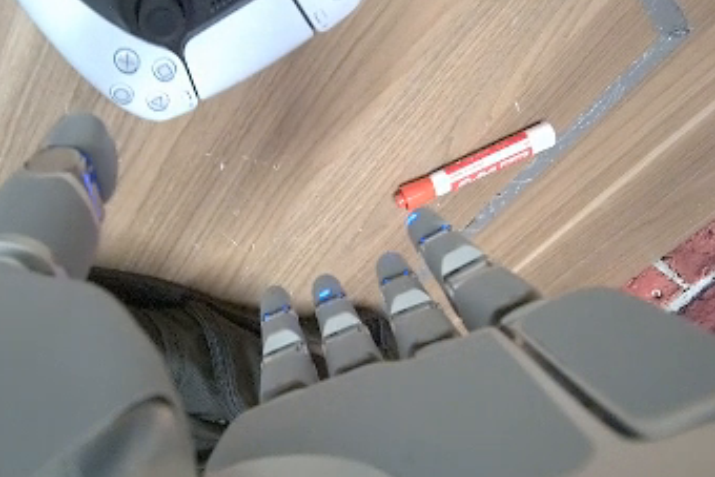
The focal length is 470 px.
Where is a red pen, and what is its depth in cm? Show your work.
Position in the image: (520, 146)
Endpoints: (395, 201), (553, 131)
Apparent size = sqrt((553 - 395)^2 + (201 - 131)^2) = 173 px
Actual size: about 12.4 cm
Depth = focal length * actual size / apparent size = 470 * 12.4 / 173 = 33.7 cm
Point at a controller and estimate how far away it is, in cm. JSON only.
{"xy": [169, 19], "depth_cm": 19.8}
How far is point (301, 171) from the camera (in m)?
0.330
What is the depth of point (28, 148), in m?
0.271
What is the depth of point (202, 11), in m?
0.203
